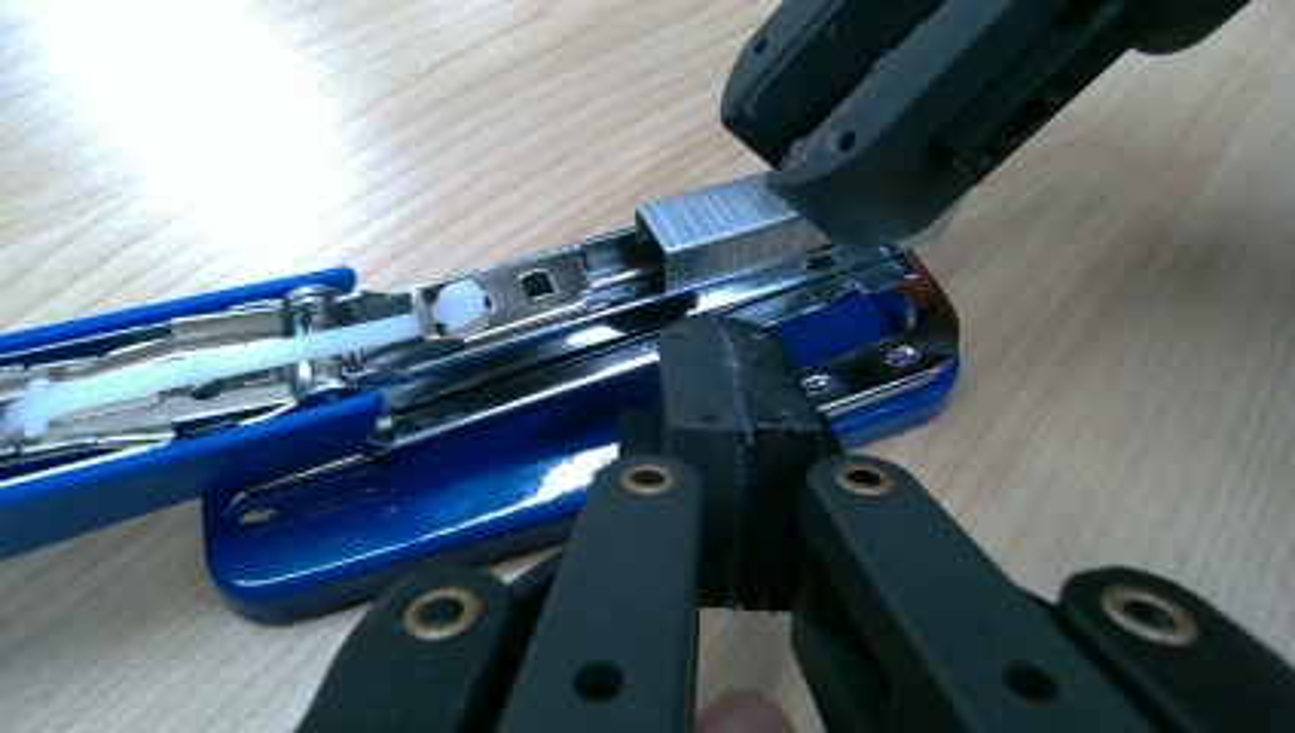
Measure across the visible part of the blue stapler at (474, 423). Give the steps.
Real size ≈ 4.3 cm
Opposite edges: (445, 282), (503, 557)
Size in pixels = √((503 − 445)² + (557 − 282)²) = 281 px
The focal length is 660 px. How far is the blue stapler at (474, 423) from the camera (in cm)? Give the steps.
Distance from the camera = focal length × real size / size in pixels = 660 × 4.3 / 281 = 10.1 cm
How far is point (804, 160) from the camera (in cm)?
8.9
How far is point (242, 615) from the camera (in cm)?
9.6
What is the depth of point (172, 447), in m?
0.079
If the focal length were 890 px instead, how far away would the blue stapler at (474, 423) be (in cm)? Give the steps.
Distance from the camera = focal length × real size / size in pixels = 890 × 4.3 / 281 = 13.6 cm
